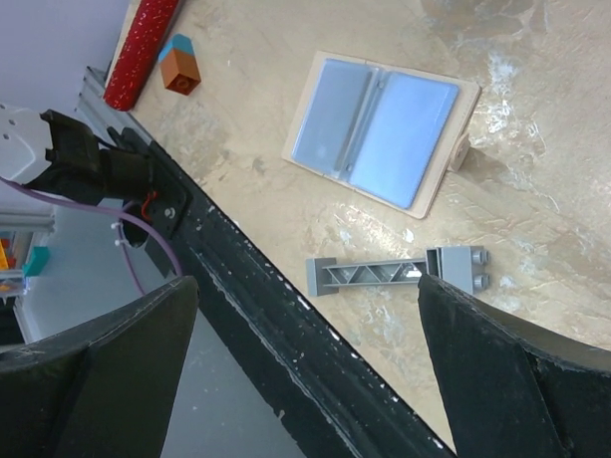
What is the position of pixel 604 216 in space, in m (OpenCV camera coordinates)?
(0.176, -0.007, 0.227)

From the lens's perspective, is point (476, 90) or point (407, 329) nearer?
point (476, 90)

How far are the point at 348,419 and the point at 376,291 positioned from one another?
0.376 feet

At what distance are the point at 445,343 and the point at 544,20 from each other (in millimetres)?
241

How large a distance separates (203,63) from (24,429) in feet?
1.59

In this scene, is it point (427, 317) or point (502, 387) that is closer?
point (502, 387)

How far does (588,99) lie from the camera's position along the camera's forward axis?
234mm

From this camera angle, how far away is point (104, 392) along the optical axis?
83 millimetres

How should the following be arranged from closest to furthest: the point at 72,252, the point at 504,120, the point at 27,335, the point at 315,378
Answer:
the point at 504,120 < the point at 315,378 < the point at 72,252 < the point at 27,335

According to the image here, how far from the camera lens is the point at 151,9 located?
0.49 m

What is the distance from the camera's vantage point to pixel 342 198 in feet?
1.13

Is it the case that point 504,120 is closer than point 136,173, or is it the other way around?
point 504,120

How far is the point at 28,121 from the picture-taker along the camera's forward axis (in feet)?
1.27

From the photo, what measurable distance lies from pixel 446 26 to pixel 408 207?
13.7cm

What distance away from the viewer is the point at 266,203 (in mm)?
404

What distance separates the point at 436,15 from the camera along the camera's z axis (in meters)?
0.30

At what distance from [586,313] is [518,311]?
3.7 cm

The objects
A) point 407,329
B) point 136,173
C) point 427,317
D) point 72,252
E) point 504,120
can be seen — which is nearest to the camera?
point 427,317

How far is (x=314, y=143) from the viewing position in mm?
354

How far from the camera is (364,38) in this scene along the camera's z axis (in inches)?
13.23

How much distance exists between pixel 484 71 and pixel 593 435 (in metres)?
0.27

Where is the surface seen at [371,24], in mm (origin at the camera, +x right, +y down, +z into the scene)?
(56, -173, 332)

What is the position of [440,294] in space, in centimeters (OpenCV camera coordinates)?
(4.3, 2.1, 12.5)
